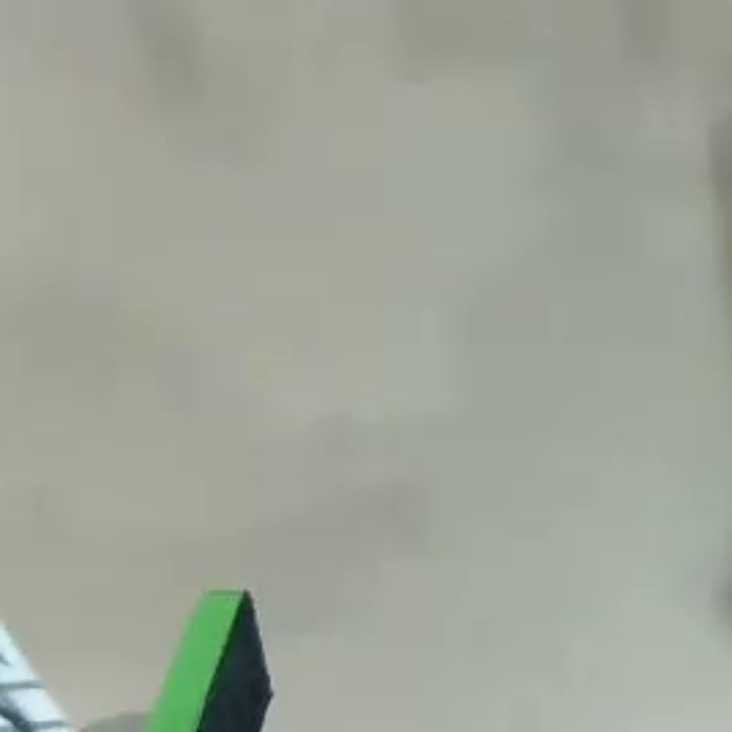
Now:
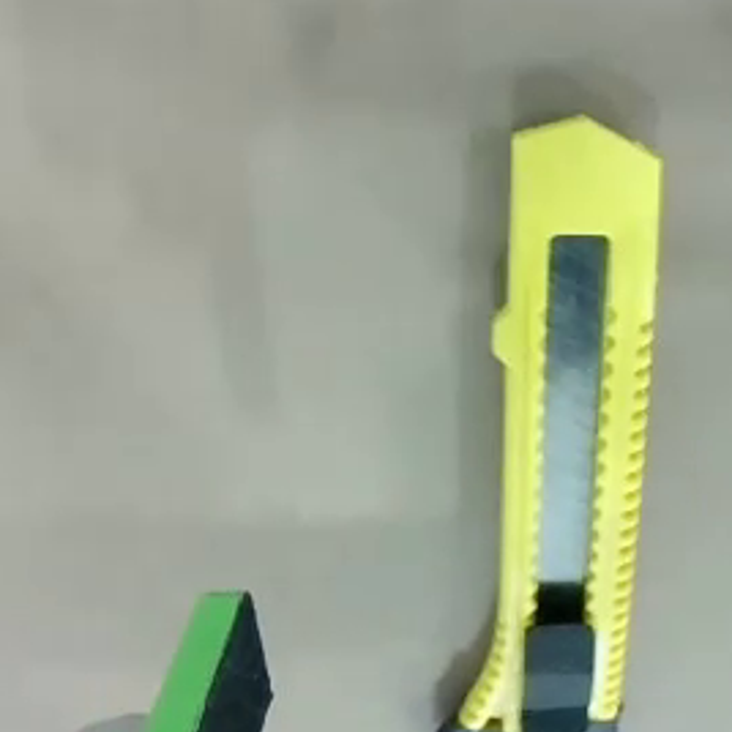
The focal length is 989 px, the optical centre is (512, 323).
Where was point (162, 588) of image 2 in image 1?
[506, 538]
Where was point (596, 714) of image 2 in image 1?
out of view
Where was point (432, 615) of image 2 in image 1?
[730, 512]
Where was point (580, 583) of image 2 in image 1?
out of view
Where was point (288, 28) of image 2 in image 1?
[560, 68]
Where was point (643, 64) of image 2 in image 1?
out of view
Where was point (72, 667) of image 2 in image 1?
[428, 628]
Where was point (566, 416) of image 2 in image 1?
out of view
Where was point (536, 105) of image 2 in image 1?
out of view
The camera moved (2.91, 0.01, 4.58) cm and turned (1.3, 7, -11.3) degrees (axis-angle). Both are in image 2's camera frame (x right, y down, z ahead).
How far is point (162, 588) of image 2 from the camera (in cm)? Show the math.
In image 1: (506, 538)
Lens distortion: too large to triangulate
Depth by eye ≈ 18.3 cm
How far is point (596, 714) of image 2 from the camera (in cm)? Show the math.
In image 1: out of view, so can't triangulate
Depth by eye ≈ 19.1 cm
